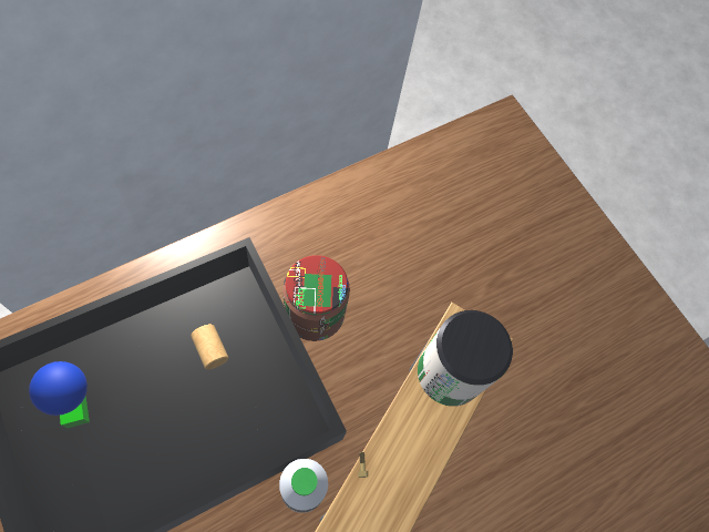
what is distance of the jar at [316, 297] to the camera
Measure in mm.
818mm
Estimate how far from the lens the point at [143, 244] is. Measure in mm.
1527mm
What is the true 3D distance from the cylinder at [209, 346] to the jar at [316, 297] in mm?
169mm
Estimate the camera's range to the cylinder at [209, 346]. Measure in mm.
863mm
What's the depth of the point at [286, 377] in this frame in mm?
890mm
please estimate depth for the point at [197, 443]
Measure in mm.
844mm
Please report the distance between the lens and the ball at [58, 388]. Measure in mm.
769mm
